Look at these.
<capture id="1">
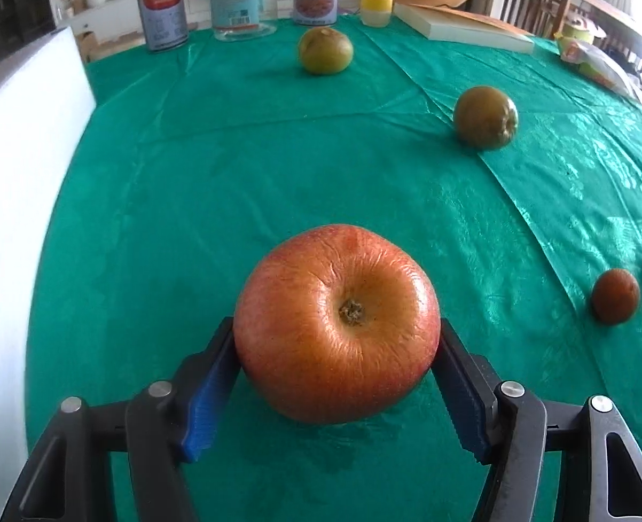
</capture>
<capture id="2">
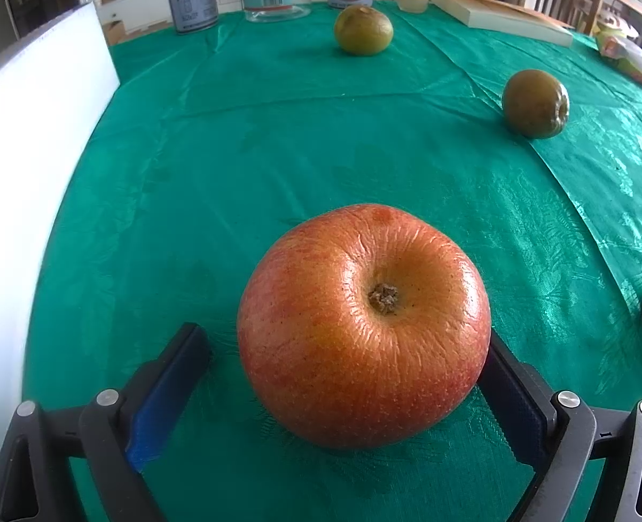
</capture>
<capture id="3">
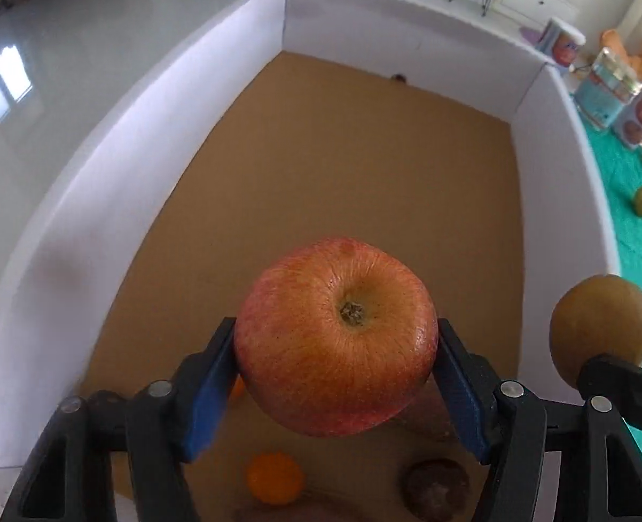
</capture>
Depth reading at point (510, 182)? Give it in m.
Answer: 0.274 m
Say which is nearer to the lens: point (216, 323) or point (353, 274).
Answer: Point (353, 274)
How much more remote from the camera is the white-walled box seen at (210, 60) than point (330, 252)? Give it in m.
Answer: 0.110 m
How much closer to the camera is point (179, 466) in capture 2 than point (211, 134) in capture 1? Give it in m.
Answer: 0.128 m
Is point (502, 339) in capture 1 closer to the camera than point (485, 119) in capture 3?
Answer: Yes
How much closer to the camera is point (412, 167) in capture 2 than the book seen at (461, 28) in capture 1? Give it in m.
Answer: 0.185 m
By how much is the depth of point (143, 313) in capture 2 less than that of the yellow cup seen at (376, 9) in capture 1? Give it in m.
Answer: 0.235 m
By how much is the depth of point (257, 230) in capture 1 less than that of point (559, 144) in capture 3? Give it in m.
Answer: 0.038 m
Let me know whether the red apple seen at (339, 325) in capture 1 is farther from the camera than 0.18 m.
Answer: No
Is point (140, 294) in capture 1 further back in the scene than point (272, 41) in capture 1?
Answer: No
